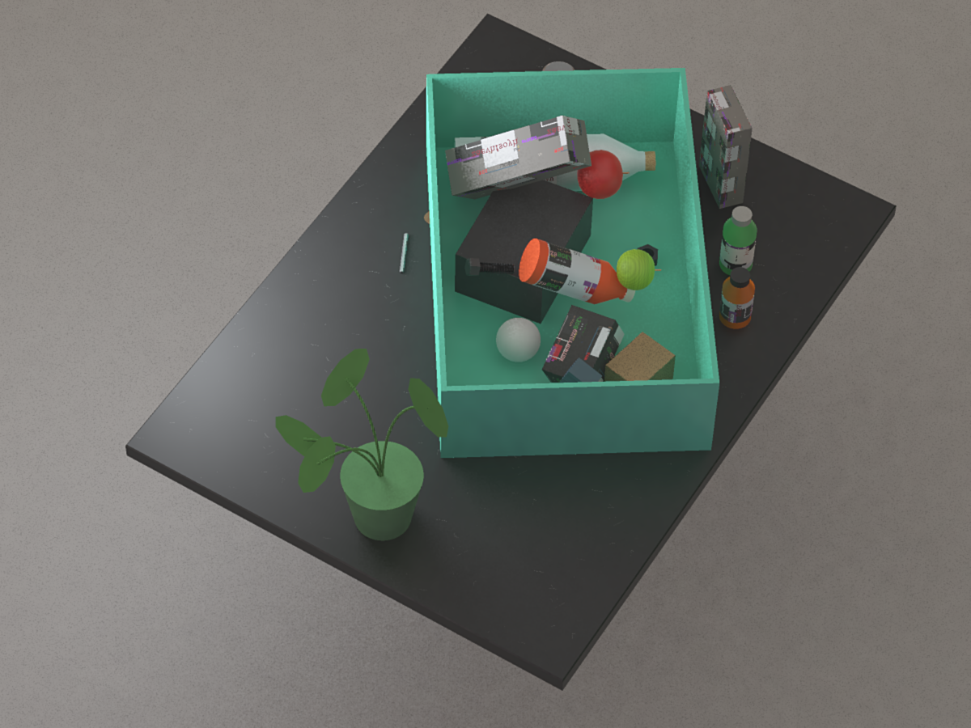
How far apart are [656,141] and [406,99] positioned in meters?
1.01

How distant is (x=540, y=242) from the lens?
15.597ft

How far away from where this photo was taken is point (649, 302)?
192.73 inches

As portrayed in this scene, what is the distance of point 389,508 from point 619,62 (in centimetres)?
174.5

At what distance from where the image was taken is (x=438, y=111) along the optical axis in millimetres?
4999

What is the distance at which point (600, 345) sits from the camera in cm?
473.7

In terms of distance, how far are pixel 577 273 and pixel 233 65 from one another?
58.28 inches

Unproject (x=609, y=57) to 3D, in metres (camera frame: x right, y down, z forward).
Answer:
(0.235, -0.579, 6.064)

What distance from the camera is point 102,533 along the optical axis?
17.782ft

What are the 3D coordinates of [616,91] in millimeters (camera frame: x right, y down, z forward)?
(203, -423, 4980)

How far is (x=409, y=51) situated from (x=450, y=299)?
1.28 metres

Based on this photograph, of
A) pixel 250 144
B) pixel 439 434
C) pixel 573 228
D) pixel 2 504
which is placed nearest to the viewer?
pixel 439 434

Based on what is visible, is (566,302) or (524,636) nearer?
(524,636)

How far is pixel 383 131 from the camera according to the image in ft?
19.52

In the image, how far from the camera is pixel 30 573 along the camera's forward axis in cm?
537.1

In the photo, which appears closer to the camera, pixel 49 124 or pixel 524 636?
pixel 524 636

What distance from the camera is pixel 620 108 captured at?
5014 mm

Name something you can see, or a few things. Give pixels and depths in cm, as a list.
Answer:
- box [725, 146]: 489.3 cm
